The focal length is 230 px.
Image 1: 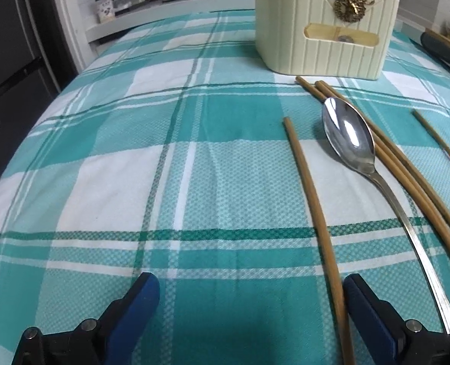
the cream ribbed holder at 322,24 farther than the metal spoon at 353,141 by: 47 millimeters
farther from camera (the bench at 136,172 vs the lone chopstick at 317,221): the bench
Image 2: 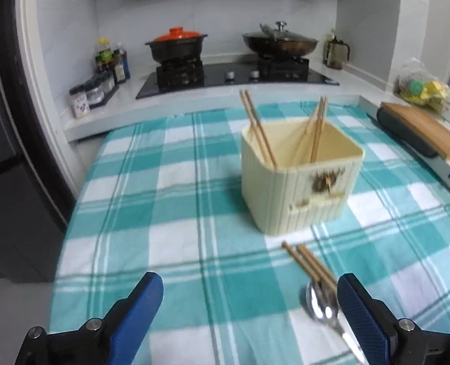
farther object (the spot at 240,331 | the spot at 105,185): the spot at 105,185
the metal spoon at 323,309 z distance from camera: 227 millimeters
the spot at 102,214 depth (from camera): 395 millimeters
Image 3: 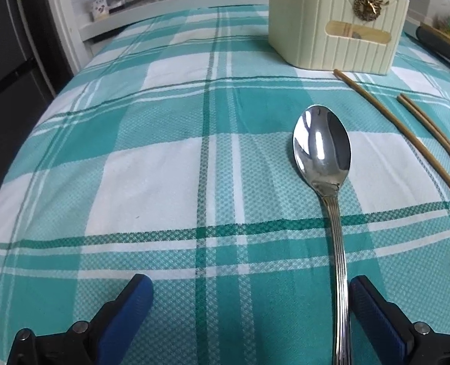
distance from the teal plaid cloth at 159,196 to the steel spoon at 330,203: 102 millimeters
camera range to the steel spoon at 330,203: 124 millimeters
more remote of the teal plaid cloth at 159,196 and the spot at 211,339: the teal plaid cloth at 159,196
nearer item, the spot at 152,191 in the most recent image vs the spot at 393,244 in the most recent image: the spot at 393,244 in the most recent image
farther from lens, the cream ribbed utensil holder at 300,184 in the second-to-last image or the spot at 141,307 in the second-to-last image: the cream ribbed utensil holder at 300,184 in the second-to-last image
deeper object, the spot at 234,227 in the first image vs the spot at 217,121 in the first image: the spot at 217,121 in the first image
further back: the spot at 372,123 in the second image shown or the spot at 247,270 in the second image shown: the spot at 372,123 in the second image shown
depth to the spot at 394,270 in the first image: 97 millimeters
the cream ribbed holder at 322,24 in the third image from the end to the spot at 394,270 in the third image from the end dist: 235 millimeters
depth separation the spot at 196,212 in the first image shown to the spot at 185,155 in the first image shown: 31 millimeters
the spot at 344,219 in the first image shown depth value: 122 millimeters
